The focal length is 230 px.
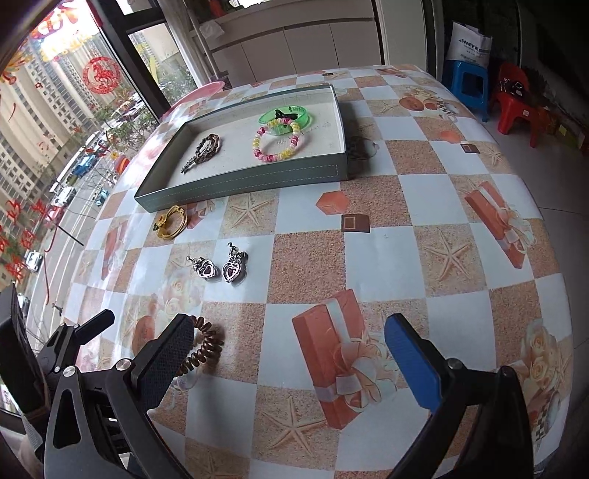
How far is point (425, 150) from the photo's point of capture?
0.717ft

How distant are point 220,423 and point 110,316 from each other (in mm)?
161

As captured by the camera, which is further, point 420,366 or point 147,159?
point 147,159

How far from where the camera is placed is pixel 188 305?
0.652 ft

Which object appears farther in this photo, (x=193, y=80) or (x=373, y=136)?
(x=193, y=80)

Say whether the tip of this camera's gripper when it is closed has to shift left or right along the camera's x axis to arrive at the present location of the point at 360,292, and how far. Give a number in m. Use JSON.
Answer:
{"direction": "right", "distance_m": 0.054}

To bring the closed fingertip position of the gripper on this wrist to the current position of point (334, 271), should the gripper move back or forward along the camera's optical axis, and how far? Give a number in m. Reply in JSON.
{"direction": "forward", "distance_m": 0.051}

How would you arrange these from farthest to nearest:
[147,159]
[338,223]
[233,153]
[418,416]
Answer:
[147,159] → [233,153] → [338,223] → [418,416]

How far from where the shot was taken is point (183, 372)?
0.507 ft

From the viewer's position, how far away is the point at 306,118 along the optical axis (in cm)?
28.7

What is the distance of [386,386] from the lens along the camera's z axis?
126 mm

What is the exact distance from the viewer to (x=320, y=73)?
42.0 cm

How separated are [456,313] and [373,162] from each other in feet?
0.583

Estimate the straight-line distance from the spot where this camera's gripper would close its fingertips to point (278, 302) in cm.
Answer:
5.1

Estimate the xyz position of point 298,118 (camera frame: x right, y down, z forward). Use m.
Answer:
(0.014, -0.184, 0.275)

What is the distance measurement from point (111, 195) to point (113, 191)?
0.010 meters

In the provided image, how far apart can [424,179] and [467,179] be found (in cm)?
5.8

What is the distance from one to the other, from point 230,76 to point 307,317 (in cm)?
168.6

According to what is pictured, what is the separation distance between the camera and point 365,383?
0.431ft

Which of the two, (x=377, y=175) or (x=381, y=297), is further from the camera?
(x=377, y=175)

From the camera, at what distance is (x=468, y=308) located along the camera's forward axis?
131 mm

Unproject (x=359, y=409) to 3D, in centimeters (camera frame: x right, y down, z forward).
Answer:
(4.9, 10.9, 12.3)

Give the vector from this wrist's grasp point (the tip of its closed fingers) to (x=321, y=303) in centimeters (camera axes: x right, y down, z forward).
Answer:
(2.4, 0.3, 4.0)

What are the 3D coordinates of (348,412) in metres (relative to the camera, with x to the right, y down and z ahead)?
(0.041, 0.111, 0.124)

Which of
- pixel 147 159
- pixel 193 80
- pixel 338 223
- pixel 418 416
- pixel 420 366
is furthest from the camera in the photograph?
pixel 193 80

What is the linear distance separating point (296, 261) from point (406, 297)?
3.77 inches

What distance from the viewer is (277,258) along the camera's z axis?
7.87 inches
